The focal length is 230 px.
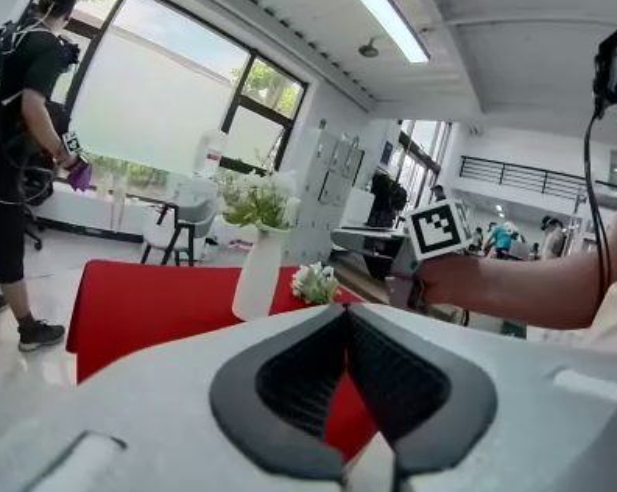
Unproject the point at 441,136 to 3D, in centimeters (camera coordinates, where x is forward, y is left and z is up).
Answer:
(403.1, -276.9, 222.5)

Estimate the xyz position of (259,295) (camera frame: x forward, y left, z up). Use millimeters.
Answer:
(567, 115, -116)

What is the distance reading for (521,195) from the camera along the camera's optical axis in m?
4.035

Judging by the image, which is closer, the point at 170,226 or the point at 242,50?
the point at 170,226

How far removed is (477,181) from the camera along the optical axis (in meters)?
4.408

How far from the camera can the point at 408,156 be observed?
4044mm

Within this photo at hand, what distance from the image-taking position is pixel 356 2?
1404 millimetres

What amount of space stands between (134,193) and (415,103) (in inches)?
158.10

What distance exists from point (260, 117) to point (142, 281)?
2989 millimetres

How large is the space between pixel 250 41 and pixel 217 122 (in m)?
1.105

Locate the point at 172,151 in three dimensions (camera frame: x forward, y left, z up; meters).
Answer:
(2.543, 1.671, 1.041)

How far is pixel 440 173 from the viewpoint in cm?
431.3

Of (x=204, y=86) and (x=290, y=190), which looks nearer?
(x=290, y=190)

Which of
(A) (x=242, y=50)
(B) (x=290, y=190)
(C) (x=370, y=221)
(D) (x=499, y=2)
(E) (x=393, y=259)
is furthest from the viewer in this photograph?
(C) (x=370, y=221)

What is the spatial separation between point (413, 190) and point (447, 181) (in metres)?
0.925

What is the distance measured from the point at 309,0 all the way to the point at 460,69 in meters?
1.710

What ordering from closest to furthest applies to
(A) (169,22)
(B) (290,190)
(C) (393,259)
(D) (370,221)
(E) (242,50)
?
(C) (393,259) < (B) (290,190) < (A) (169,22) < (E) (242,50) < (D) (370,221)

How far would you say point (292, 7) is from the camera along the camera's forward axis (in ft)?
5.640

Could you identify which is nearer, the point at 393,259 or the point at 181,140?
the point at 393,259

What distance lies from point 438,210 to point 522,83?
2.975 metres

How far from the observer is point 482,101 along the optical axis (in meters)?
2.066

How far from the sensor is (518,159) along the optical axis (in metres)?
3.952

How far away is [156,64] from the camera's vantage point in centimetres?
196.7
